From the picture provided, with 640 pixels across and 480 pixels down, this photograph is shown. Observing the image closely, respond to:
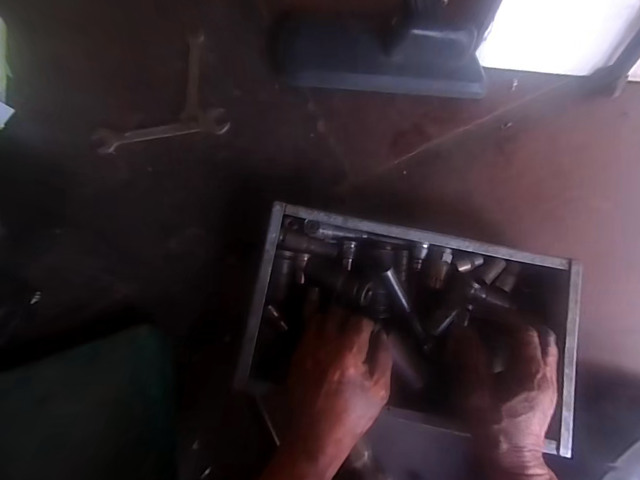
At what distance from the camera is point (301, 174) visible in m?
0.43

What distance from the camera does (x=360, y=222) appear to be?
0.35 meters

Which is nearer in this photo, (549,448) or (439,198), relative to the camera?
(549,448)

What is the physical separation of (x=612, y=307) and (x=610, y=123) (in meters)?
0.25

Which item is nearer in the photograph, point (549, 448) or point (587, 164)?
point (549, 448)

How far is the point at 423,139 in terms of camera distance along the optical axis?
449 mm

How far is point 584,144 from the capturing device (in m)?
0.45

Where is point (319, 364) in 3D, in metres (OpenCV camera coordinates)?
(0.000, 0.110, 0.290)

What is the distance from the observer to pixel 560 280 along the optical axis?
353 millimetres

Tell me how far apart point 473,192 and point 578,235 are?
0.15 metres

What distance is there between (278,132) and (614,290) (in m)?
0.50

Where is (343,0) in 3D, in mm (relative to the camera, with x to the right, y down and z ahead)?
(34, -342, 467)

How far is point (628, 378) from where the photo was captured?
16.75 inches

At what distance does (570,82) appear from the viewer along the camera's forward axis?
17.79 inches

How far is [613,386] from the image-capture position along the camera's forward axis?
1.400ft

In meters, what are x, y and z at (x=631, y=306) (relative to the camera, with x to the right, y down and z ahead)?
(0.416, 0.089, 0.433)

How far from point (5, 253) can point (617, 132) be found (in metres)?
0.82

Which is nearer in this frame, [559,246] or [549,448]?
[549,448]

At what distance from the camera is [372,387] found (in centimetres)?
28.4

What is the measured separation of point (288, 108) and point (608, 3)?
15.86 inches

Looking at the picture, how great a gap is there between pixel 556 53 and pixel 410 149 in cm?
24.1
